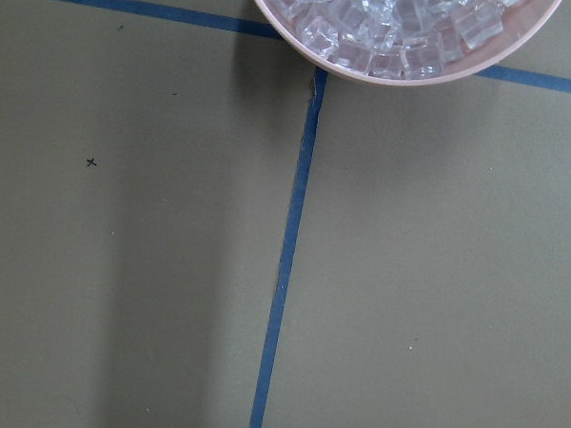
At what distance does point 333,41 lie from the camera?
283 mm

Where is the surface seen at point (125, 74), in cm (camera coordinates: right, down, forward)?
(-12.6, -10.9, 34.5)

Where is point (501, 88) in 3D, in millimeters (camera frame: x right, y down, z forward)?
(169, -98, 343)

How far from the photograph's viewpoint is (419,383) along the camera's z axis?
0.362m

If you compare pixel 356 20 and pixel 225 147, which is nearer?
pixel 356 20

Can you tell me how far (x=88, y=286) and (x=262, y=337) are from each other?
0.147m

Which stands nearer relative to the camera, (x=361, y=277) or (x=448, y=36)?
(x=448, y=36)

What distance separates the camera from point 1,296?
360 millimetres

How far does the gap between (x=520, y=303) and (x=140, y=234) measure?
1.024ft

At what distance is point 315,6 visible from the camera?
0.286 meters

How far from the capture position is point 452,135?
0.346m

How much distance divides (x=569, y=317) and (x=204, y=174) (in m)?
0.318

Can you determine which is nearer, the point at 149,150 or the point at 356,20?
the point at 356,20

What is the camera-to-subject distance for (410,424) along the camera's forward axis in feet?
1.198

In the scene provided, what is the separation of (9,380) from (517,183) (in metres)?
0.445

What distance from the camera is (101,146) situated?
349mm

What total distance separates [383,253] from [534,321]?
5.36 inches

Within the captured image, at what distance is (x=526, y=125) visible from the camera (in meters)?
0.345

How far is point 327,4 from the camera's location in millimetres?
285

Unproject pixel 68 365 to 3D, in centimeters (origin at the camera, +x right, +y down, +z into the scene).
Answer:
(-17.9, 12.5, 36.4)

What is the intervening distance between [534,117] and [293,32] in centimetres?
20.5
